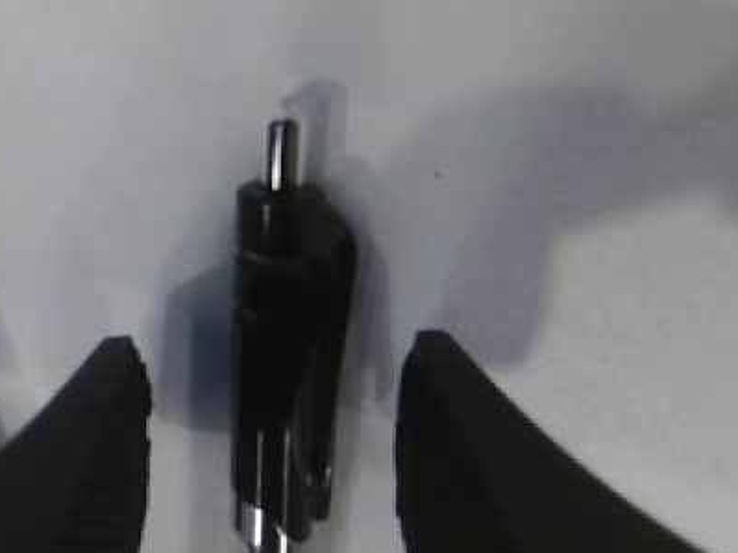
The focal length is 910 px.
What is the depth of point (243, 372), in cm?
11.9
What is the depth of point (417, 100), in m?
0.118
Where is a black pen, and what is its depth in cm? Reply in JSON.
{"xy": [298, 252], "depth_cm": 11.5}
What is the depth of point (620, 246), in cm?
12.1
